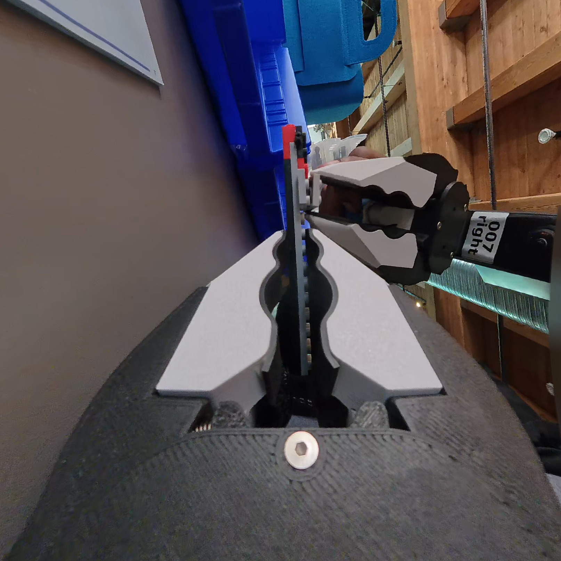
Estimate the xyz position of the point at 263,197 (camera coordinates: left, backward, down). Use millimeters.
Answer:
(21, -406, -124)

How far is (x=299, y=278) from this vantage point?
133mm

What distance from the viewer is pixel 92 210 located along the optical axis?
90mm

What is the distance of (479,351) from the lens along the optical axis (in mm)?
3949

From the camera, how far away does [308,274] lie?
13.8cm

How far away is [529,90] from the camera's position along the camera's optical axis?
235.6 centimetres

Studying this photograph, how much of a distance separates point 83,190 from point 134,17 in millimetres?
108

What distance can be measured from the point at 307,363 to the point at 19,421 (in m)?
0.09

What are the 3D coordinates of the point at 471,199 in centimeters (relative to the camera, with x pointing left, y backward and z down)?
(-256.6, -347.3, -109.7)

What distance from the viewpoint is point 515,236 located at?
0.18 metres

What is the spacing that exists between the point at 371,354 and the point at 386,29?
0.68m

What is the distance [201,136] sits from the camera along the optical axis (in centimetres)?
23.1

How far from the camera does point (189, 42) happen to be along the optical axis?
0.770 ft

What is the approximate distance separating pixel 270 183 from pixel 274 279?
1.017ft

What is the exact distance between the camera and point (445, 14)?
297.7cm

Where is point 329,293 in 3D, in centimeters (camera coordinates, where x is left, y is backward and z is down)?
(-1.8, -9.6, 0.4)

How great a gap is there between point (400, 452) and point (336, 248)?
7.6 centimetres

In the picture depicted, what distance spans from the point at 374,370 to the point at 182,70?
0.24 m
